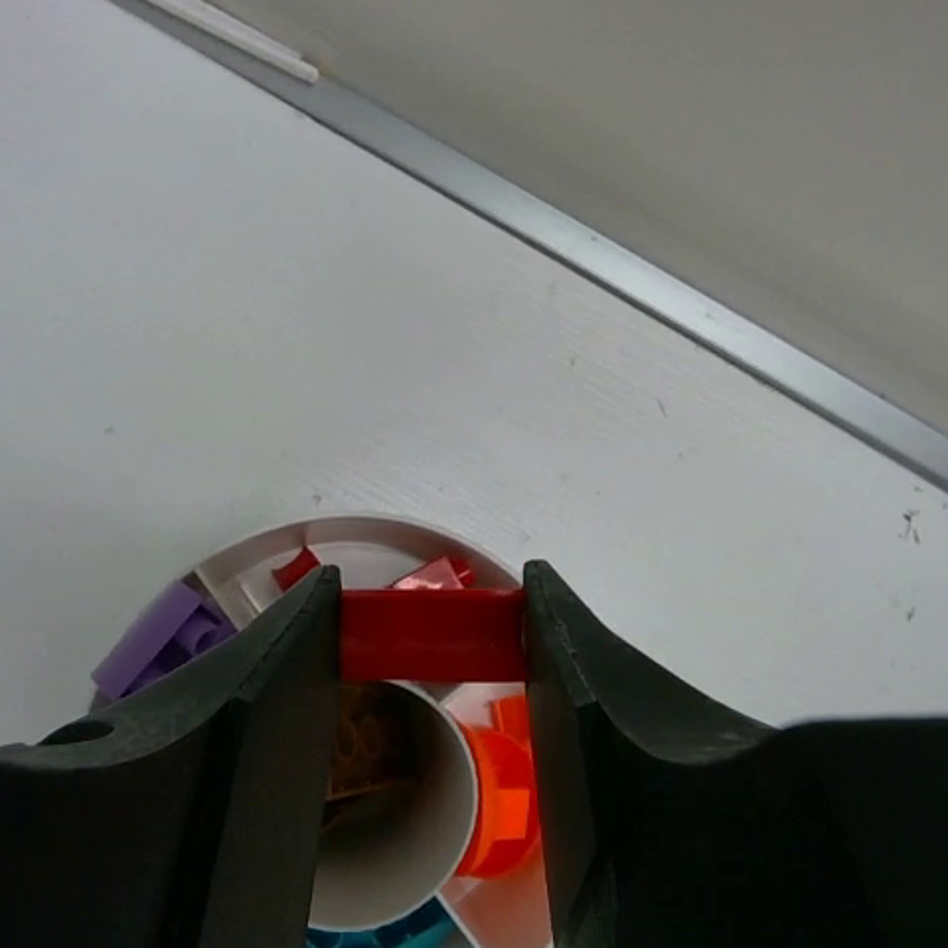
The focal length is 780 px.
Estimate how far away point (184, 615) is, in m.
0.196
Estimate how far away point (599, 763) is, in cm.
6.5
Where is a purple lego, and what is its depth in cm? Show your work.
Location: (178, 627)
Edges: (92, 674), (211, 604)
Apparent size = √((211 - 92)² + (674 - 604)²) = 138 px
Actual size ≈ 3.6 cm
Distance = focal length · actual size / apparent size = 780 · 3.6 / 138 = 20.3 cm
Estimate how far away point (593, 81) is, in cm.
30.5
